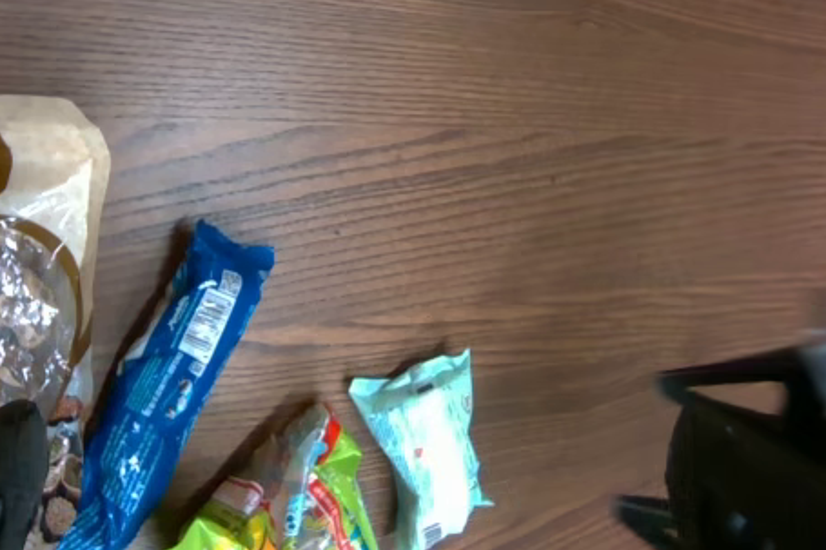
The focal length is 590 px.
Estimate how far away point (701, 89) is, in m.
0.486
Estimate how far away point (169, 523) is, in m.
0.333
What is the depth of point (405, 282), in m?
0.385
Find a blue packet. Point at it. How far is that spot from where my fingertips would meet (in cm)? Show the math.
Where the fingertips would meet: pixel (343, 435), depth: about 9.5 cm
Blue packet: pixel (175, 360), depth: about 29.3 cm
Forward = object depth - fingertip depth = 29.3 - 9.5 = 19.8 cm
Right of the fingertips: about -8.6 cm
Down from the fingertips: about 3.2 cm
Total distance = sqrt(forward^2 + right^2 + down^2) = sqrt(19.8^2 + (-8.6)^2 + 3.2^2) = 21.8 cm
